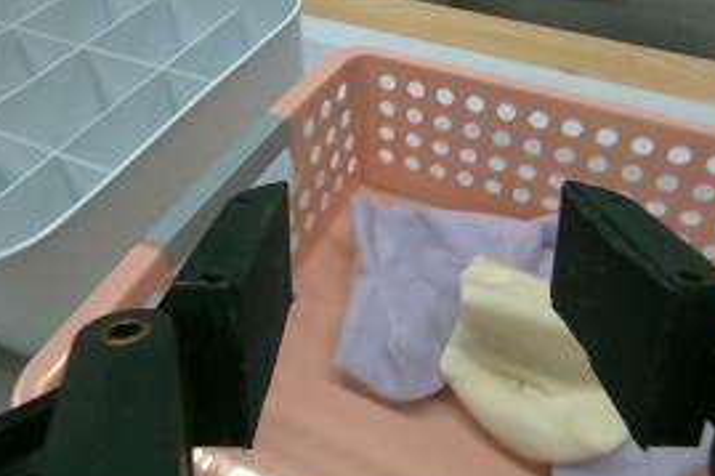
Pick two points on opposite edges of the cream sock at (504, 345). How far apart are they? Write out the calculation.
Real span ≈ 7.8 cm
Edge pixels: (463, 271), (570, 464)
Span in the image = √((570 − 463)² + (464 − 271)²) = 221 px
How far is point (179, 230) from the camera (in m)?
0.200
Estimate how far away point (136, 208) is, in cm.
24.7
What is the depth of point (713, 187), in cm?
24.3
